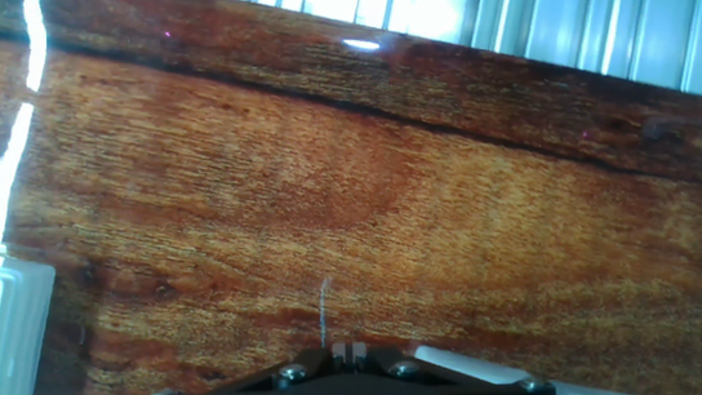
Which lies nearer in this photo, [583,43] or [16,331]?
[16,331]

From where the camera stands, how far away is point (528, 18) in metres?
0.429

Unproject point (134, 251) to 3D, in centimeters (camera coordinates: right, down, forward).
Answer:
(-15.7, 3.9, 42.7)

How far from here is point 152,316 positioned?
42.6 cm

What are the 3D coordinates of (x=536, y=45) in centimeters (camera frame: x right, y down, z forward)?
(13.7, -11.2, 42.9)

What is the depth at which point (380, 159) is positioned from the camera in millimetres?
427

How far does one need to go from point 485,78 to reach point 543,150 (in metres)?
0.068

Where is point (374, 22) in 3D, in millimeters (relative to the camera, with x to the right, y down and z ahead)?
(18, -129, 430)

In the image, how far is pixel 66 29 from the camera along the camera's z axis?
429 millimetres

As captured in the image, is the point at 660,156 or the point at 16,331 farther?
the point at 660,156

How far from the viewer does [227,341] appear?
1.398 ft

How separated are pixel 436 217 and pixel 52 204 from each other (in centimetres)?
27.9

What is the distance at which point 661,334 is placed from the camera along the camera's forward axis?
42.4 centimetres

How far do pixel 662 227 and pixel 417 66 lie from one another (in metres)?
0.215

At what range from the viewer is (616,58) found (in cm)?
42.8

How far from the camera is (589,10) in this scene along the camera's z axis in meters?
0.429

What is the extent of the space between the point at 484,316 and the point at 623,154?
0.157 meters

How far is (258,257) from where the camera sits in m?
0.427

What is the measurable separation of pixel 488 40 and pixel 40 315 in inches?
14.84

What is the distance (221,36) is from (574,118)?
0.873 ft
